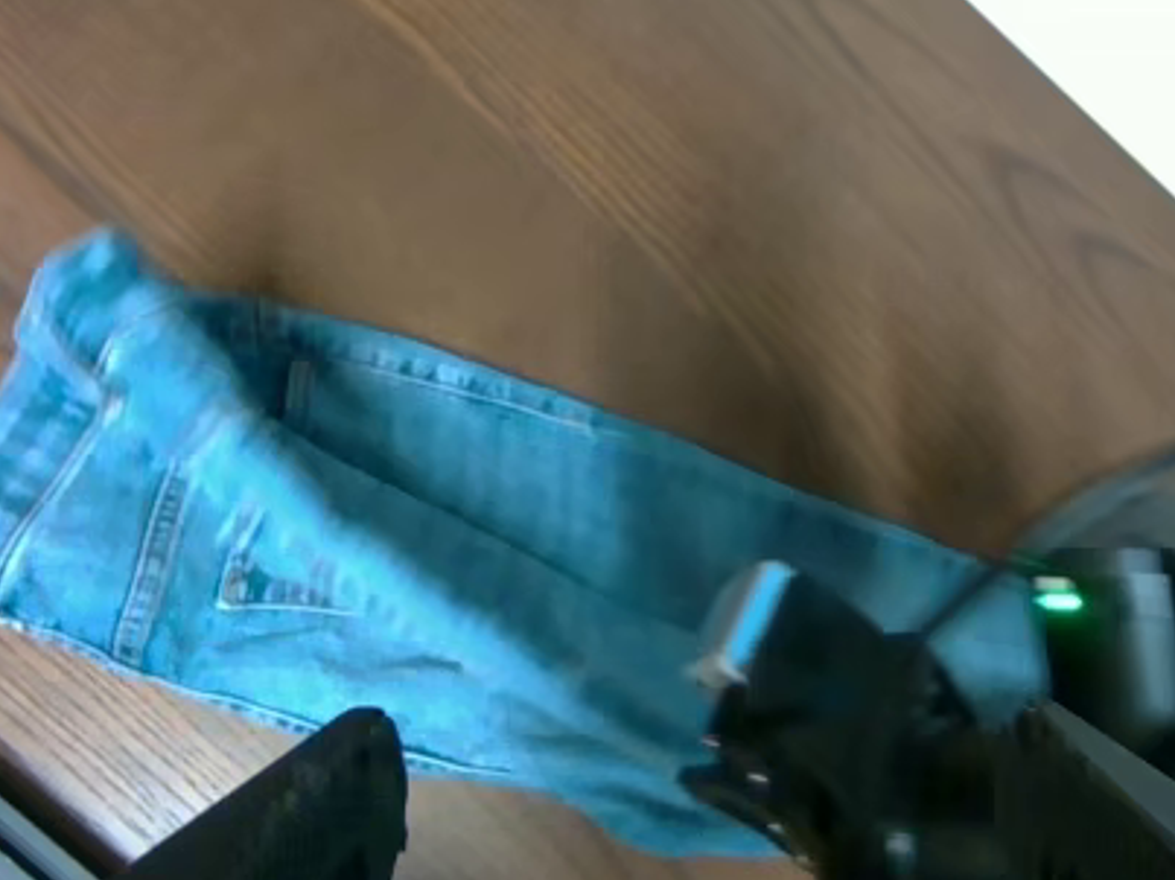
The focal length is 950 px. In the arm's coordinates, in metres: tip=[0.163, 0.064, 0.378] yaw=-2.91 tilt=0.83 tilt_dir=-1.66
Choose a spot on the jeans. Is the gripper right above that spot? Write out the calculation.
Jeans: at (278, 508)
Going straight down, the gripper lands at: (434, 732)
Error right in the image ≈ -0.077 m
Error up in the image ≈ 0.093 m
Image right, in the arm's axes = (cos(yaw), sin(yaw)) = (cos(-2.91), sin(-2.91)) = (-0.973, -0.230)
Image up, in the arm's axes = (-sin(yaw), cos(yaw)) = (0.230, -0.973)
Move = error right × image right + error up × image up = -0.077 × (-0.973, -0.230) + 0.093 × (0.230, -0.973) = (0.096, -0.073) m
New position = tip + move = (0.163, 0.064) + (0.096, -0.073) = (0.259, -0.009) m
Distance to move = √(0.096² + (-0.073)²) = 0.121 m
Lined up (within 0.02 m)? 0.121 ≥ 0.02, so no
